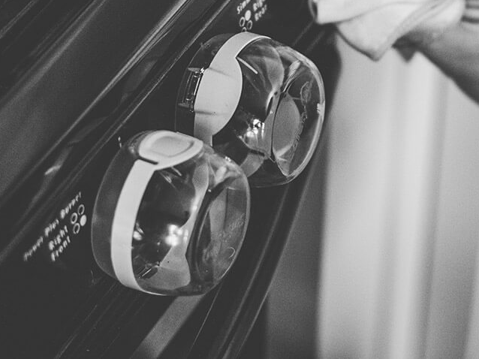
- Is distance camera to the clear plastic knob located at (x=170, y=215) smaller than 20 centimeters? (yes/no)
- No
- Find the distance between pixel (x=234, y=146) and the clear plastic knob located at (x=170, y=215). (in centimetres)
- ~6.5 centimeters
- how far is pixel (x=309, y=107) from pixel (x=158, y=114) in real life
(in centimetres)
- About 8.7 centimeters.
- how far away is pixel (x=206, y=95) from the camera in this shot
(in centimetres)
- Roughly 58.6 centimeters from the viewpoint.
